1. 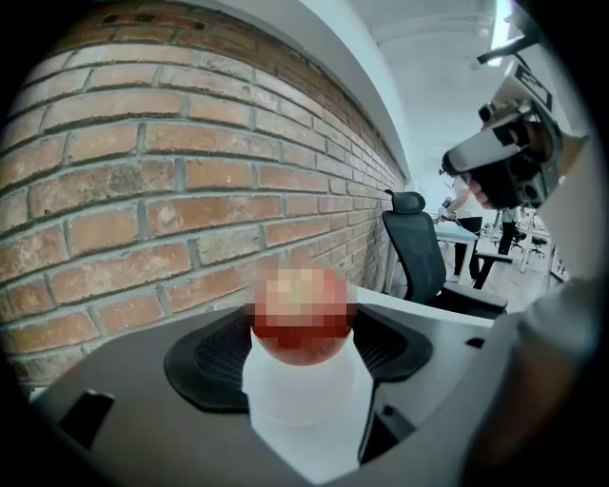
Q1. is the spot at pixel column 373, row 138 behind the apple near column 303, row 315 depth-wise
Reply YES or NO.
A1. YES

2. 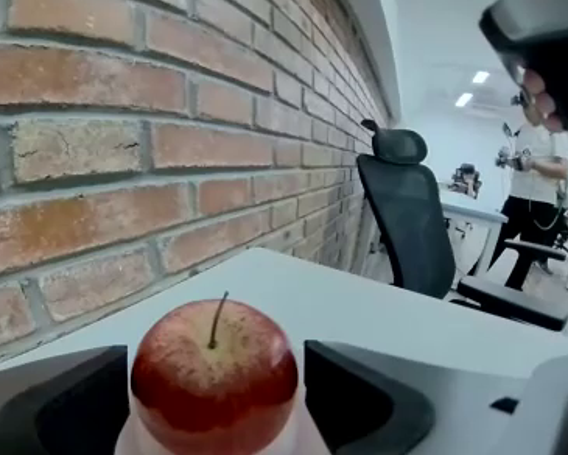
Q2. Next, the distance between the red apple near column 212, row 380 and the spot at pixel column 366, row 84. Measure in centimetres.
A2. 129.8 cm

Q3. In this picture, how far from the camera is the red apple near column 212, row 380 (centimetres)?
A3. 6.1 cm

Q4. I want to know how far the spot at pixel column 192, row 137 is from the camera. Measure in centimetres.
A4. 22.7 cm

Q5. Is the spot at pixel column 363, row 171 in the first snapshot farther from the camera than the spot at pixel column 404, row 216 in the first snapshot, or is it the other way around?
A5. The spot at pixel column 404, row 216 in the first snapshot

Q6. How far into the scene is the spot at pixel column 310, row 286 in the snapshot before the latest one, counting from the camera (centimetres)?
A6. 8.3 cm

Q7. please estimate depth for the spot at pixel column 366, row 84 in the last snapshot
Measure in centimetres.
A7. 105.1 cm

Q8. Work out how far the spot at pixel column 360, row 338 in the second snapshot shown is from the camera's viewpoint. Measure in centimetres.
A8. 19.8 cm

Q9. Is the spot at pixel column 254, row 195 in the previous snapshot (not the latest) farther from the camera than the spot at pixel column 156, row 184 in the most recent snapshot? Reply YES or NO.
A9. YES

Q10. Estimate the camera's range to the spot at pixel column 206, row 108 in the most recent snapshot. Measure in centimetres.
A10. 23.7 cm

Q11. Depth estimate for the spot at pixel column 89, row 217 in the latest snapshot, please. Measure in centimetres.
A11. 14.2 cm

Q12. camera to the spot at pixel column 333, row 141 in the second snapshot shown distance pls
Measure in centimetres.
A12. 66.1 cm

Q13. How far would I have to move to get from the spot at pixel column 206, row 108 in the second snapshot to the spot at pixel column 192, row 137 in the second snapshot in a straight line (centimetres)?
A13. 4.1 cm

